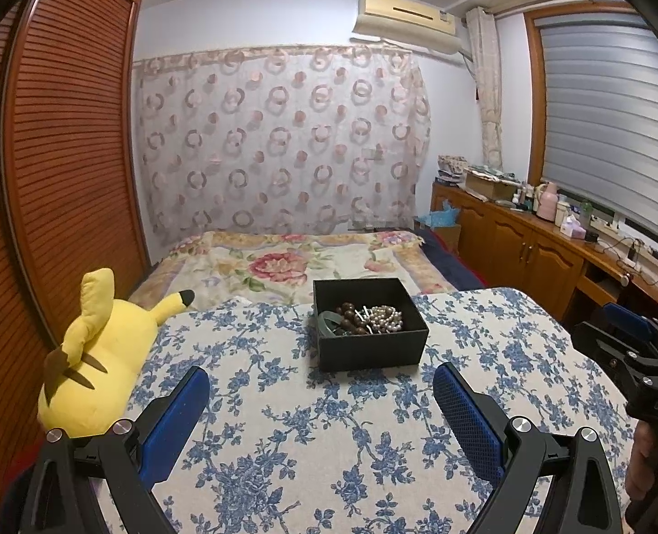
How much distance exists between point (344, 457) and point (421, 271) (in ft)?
3.52

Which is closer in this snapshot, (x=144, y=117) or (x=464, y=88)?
(x=144, y=117)

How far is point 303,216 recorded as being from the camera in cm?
220.3

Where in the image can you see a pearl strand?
(386, 318)

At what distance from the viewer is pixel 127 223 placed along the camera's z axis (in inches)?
38.60

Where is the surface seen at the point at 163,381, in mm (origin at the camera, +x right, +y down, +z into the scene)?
(-206, 139, 282)

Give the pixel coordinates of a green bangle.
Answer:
(323, 322)

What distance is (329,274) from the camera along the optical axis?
1.17 metres

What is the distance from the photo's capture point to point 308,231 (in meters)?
2.26

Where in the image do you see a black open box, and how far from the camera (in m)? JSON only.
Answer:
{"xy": [370, 343], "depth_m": 0.298}

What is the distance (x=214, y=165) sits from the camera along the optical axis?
1890 mm

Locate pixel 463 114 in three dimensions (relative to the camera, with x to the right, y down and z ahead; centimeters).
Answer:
(118.1, -137.3, 200.2)

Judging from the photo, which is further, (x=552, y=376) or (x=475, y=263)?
(x=475, y=263)

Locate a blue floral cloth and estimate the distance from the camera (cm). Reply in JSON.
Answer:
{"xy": [304, 457], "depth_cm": 21.5}

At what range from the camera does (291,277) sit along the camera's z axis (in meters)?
1.12

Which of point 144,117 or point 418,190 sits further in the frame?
point 418,190

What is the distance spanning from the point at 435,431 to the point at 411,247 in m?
1.25

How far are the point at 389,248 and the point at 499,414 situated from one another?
1.36 meters

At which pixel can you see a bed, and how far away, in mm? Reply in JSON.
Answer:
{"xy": [286, 261], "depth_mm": 1257}

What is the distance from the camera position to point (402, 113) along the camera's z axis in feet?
6.39

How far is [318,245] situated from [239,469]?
126.7 cm

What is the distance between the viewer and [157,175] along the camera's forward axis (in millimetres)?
1808

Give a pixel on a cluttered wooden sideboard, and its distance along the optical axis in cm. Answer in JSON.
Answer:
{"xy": [527, 234], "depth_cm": 130.1}
